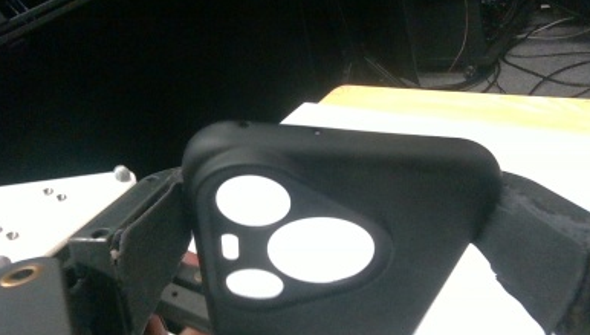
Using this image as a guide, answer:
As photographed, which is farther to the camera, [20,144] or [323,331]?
[20,144]

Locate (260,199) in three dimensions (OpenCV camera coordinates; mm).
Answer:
(-8, 8, 80)

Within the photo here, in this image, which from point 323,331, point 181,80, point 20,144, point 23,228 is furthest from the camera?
point 181,80

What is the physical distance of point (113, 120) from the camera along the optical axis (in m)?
0.905

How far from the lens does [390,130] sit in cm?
46.8

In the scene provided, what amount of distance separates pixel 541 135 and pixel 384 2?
1.161 m

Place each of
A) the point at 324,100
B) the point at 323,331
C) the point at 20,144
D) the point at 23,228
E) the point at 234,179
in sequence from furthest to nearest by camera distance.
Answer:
1. the point at 20,144
2. the point at 324,100
3. the point at 23,228
4. the point at 323,331
5. the point at 234,179

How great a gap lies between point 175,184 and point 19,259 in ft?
0.274

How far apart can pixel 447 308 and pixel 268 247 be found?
0.234 m

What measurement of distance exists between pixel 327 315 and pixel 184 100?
1.044 meters

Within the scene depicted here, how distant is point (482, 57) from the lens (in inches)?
58.09

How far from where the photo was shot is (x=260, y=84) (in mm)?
1276

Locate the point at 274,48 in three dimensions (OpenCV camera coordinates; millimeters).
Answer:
(-81, -470, 1304)

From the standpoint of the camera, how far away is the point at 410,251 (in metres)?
0.089

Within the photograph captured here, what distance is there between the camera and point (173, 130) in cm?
103.5

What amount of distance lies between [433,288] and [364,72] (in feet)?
5.129

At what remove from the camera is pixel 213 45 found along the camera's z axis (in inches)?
43.27

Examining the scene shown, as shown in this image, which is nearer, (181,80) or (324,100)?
(324,100)

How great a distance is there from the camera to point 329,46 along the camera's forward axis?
1520mm

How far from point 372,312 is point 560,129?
38.6cm

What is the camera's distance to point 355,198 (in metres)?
0.080

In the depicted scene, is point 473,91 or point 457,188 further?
point 473,91

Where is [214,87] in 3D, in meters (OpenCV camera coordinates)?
(-0.272, -0.270, 1.125)
